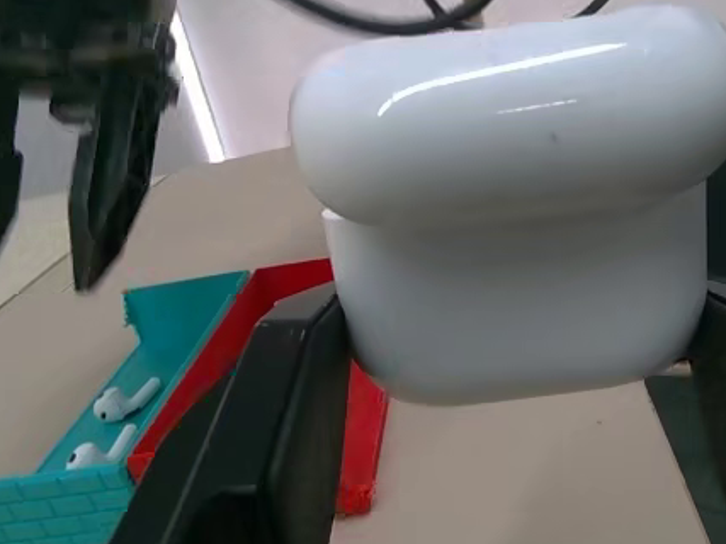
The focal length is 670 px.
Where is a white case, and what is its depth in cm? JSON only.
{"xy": [522, 199], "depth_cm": 7.3}
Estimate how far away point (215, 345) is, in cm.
28.5
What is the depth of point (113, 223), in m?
0.219
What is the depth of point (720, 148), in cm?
7.2
